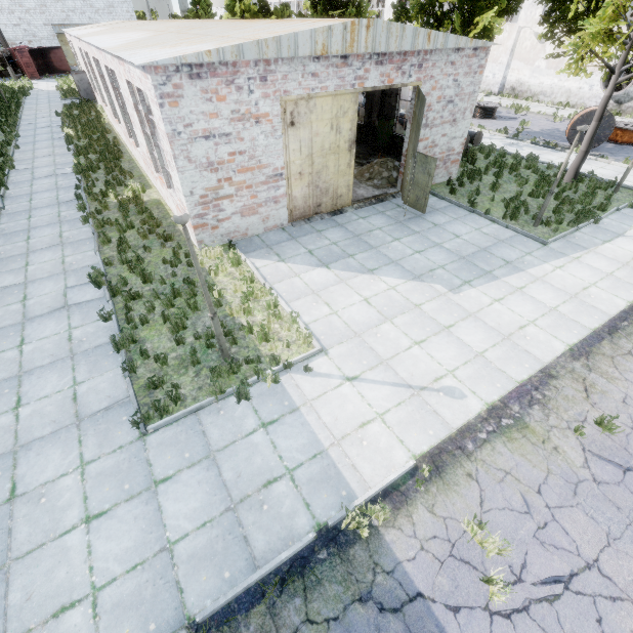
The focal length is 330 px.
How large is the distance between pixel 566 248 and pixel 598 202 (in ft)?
13.8

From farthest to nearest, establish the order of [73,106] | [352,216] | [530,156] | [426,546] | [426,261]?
[73,106], [530,156], [352,216], [426,261], [426,546]

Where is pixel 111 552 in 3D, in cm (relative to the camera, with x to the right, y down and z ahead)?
(-300, 344, 480)

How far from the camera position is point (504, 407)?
6.54m

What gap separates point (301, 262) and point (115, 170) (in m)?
13.0

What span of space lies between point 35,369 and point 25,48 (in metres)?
58.5

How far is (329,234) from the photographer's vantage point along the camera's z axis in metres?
11.8

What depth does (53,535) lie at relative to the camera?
4.97 m

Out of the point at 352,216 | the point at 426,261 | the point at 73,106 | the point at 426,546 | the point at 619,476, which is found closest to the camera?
the point at 426,546

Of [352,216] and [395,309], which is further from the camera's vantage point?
[352,216]

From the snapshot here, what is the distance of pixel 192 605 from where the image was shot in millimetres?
4360

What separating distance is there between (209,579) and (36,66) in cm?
6623

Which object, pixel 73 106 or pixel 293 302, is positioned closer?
pixel 293 302

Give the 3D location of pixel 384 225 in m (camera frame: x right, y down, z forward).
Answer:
(2.55, -3.40, 12.28)

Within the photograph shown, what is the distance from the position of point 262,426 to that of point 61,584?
3.41 metres

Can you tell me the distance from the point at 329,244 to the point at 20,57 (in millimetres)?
56194

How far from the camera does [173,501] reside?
530 cm

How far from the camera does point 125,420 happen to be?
6376 millimetres

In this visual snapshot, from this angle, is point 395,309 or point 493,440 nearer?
point 493,440

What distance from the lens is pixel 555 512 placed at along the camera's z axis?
16.9ft

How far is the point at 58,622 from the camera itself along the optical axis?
425cm

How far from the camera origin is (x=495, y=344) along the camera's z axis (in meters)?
7.79

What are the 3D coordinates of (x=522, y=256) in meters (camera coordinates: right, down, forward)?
(6.72, -1.95, 10.65)
